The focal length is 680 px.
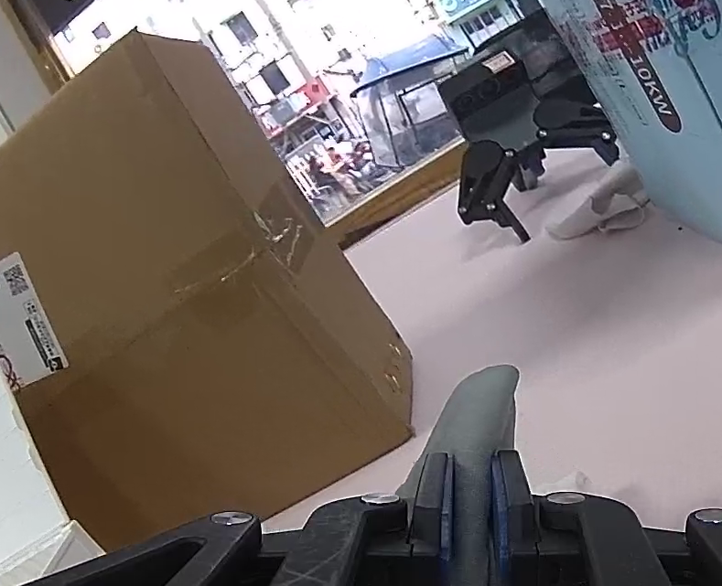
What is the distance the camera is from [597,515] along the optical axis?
3.52 inches

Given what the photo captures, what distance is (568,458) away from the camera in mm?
289

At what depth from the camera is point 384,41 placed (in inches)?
148.33

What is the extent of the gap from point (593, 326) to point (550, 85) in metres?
0.343

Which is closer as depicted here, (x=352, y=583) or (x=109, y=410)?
(x=352, y=583)

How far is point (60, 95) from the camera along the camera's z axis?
1.142 ft

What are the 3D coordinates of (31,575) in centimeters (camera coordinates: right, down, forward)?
(-19.6, 15.9, 33.9)

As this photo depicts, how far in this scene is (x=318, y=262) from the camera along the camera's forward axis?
0.425 m

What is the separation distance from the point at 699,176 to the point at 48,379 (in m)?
0.398

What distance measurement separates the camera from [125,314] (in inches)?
14.87

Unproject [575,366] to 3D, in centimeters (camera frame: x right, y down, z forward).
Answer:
(11.5, 4.0, 35.4)

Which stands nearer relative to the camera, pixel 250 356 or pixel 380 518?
pixel 380 518

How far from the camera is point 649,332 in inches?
13.24

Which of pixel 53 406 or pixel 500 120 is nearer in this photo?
pixel 53 406

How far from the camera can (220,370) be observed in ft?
1.264

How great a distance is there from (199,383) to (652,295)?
266 mm

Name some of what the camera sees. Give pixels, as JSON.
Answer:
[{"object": "grey cloth", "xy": [477, 417]}]

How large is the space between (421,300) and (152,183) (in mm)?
321
